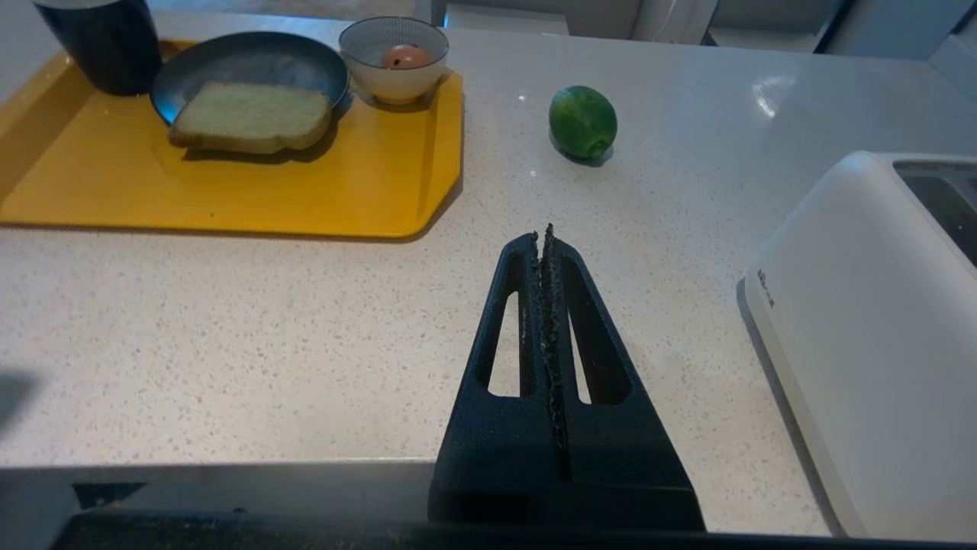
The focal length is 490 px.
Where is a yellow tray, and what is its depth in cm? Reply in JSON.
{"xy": [93, 169], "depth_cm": 45.1}
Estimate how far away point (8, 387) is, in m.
0.33
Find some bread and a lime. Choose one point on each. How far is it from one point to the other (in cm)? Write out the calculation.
Bread: pixel (262, 119), depth ~ 46.7 cm
Lime: pixel (582, 109), depth ~ 49.2 cm
Gap across the image ~ 31.0 cm
Depth gap = 49.2 - 46.7 = 2.5 cm
Total distance = sqrt(gap across the image**2 + depth gap**2) = sqrt(31.0**2 + 2.5**2) = 31.1 cm
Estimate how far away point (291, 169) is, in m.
0.47
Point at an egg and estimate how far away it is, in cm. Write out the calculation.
Pixel: (405, 56)
Opposite edges: (383, 56), (430, 56)
Size in the image = 430 - 383 = 47 px
Physical size ~ 5.1 cm
Depth = focal length * physical size / size in the image = 490 * 5.1 / 47 = 53.2 cm
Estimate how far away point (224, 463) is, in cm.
30.9
